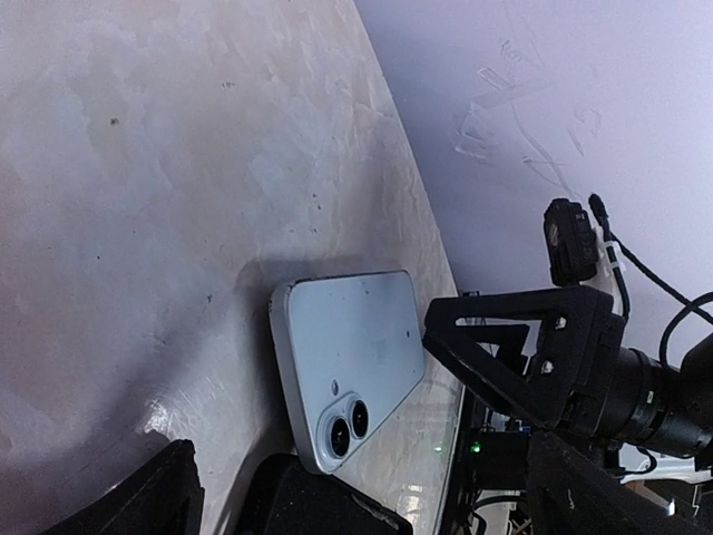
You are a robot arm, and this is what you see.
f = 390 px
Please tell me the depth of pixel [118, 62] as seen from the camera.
3.5in.
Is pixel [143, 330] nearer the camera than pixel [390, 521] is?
Yes.
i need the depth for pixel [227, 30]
5.1in.
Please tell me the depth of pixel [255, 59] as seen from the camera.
5.7in.
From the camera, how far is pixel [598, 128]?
12.8in.
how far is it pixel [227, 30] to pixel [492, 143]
12.3in.
